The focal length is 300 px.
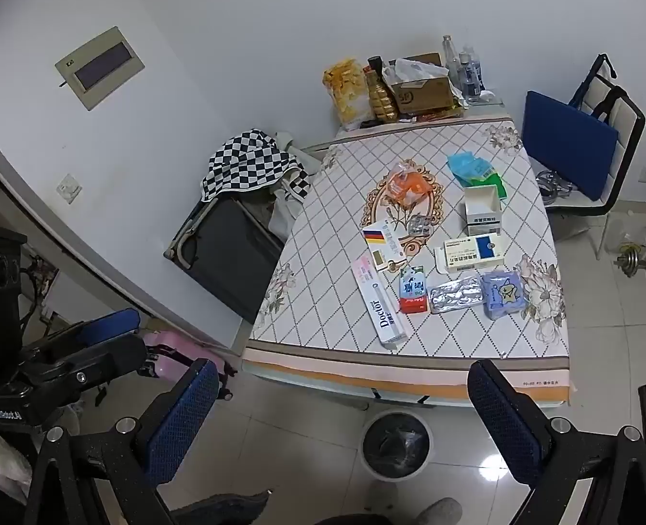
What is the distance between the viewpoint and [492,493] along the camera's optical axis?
712 millimetres

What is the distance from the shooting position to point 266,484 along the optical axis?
107.4 cm

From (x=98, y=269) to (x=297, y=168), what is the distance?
1056 mm

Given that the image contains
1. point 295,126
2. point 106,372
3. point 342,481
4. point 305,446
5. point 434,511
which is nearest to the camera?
point 106,372

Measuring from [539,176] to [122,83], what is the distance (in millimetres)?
1867

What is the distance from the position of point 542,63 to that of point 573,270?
0.96 m

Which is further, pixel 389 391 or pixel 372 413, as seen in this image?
pixel 372 413

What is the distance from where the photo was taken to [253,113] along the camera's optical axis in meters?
1.41

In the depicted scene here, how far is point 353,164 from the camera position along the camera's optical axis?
3.094ft

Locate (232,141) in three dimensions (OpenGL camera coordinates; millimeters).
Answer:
(-480, 640, -1432)

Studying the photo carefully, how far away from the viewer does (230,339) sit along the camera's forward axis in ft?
5.19

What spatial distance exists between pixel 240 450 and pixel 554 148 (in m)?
1.98

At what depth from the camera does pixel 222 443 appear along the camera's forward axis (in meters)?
1.28

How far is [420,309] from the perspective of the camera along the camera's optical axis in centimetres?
54.4

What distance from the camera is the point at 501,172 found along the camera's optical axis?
65.8cm

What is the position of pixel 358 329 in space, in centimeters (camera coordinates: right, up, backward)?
(7.1, -13.3, -58.3)

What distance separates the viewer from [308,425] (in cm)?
119.0

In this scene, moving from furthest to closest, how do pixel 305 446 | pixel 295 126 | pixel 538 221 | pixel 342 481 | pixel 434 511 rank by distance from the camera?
pixel 295 126 > pixel 305 446 > pixel 342 481 > pixel 434 511 > pixel 538 221

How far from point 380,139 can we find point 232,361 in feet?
4.50

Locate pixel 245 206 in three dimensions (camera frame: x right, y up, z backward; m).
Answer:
(-0.386, 0.279, -1.438)

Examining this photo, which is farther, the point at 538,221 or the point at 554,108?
the point at 554,108

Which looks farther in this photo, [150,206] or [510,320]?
[150,206]

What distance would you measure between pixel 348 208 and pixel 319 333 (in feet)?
1.21
